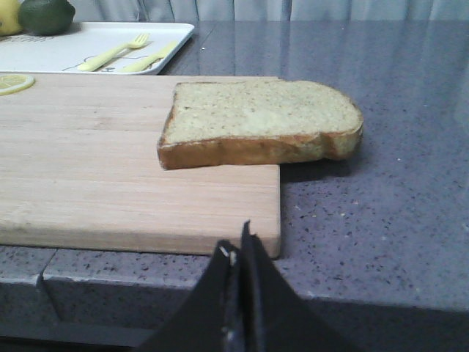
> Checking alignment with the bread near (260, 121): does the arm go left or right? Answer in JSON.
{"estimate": "right"}
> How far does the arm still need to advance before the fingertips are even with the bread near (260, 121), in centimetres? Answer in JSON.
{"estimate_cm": 15.3}
